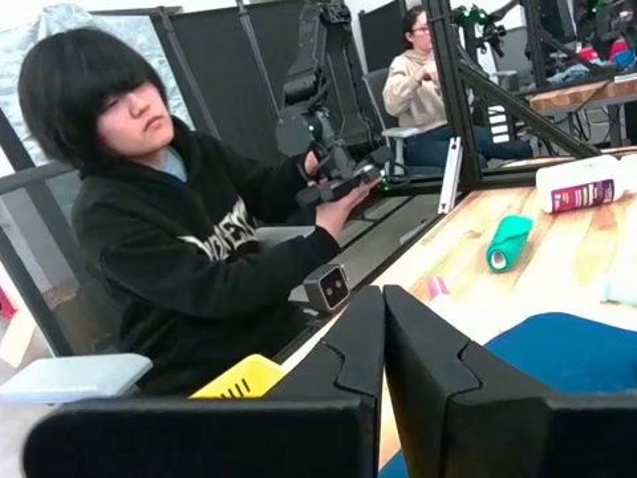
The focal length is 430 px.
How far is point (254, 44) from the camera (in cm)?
286.2
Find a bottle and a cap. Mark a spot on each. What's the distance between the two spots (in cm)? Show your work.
Bottle: pixel (584, 183), depth ≈ 58.9 cm
Cap: pixel (635, 170), depth ≈ 57.8 cm
Offset in the image plane ≈ 6.5 cm
Depth offset = 58.9 − 57.8 = 1.1 cm
Straight-line distance = √(offset in the image plane² + depth offset²) = √(6.5² + 1.1²) = 6.6 cm
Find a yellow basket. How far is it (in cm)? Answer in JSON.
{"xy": [254, 373], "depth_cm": 36.6}
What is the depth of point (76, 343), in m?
0.830
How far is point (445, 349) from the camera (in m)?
0.071
